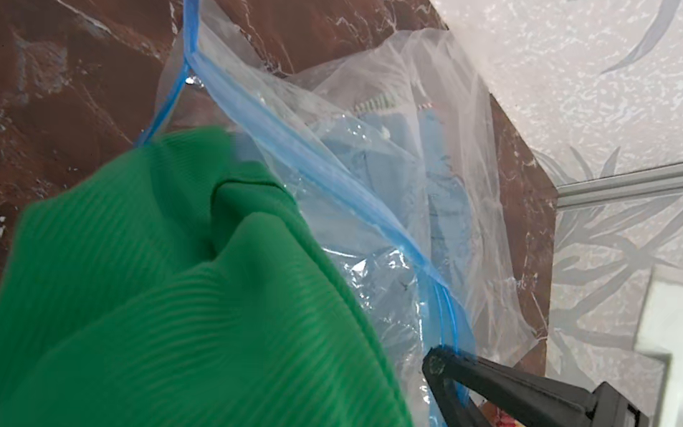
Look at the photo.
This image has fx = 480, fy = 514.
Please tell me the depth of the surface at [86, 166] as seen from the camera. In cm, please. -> 28.1 cm
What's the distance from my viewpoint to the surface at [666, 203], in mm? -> 766 mm
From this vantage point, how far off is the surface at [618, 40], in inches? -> 24.0 in
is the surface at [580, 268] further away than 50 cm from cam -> yep
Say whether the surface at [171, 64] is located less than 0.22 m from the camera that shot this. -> nope
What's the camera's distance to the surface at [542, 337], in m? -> 0.731 m
